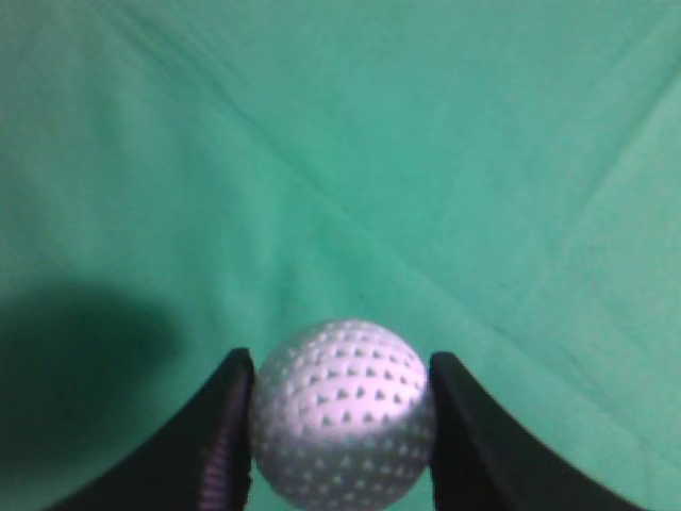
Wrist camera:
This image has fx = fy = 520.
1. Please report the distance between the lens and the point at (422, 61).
0.243 meters
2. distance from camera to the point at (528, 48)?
0.242 meters
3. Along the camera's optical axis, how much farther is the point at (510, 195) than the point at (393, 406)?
0.141 meters
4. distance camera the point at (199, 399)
0.092 meters
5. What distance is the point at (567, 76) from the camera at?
0.241 meters
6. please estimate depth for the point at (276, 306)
0.239 meters
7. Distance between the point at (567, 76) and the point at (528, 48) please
0.022 meters
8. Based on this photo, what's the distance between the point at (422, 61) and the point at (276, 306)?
0.132 meters
